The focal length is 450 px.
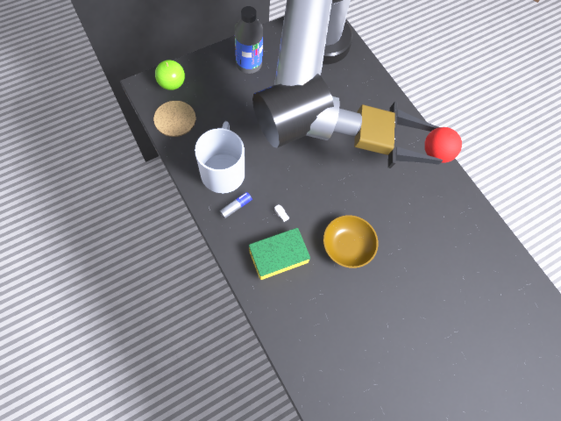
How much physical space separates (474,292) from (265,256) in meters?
0.40

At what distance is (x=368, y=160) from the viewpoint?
3.062 ft

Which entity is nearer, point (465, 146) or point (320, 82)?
point (320, 82)

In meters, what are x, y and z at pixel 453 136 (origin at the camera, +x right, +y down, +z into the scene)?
(0.299, -0.128, 0.774)

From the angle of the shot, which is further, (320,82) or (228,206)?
(228,206)

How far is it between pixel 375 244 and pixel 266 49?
20.26 inches

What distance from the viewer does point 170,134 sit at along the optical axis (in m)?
0.92

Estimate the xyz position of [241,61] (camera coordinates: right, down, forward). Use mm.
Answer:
(-84, -321, 967)

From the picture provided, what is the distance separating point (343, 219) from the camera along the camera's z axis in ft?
2.81

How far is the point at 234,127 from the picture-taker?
0.94m

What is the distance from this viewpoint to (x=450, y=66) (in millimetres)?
2139

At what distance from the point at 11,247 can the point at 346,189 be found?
139.8 centimetres

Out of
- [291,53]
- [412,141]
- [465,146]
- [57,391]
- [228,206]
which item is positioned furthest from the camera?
[465,146]

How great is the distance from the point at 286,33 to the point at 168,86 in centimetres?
31.7

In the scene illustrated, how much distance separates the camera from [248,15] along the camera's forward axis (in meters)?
0.87

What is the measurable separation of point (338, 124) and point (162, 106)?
0.40 metres

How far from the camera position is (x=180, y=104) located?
951 millimetres

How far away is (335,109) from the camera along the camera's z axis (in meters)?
0.73

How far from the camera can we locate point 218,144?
0.88 metres

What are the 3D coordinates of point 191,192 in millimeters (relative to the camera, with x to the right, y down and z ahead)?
(-175, -35, 882)

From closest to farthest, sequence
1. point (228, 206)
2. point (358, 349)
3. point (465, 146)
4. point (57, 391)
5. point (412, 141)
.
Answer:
point (358, 349)
point (228, 206)
point (412, 141)
point (57, 391)
point (465, 146)

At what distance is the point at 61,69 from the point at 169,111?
1353 mm
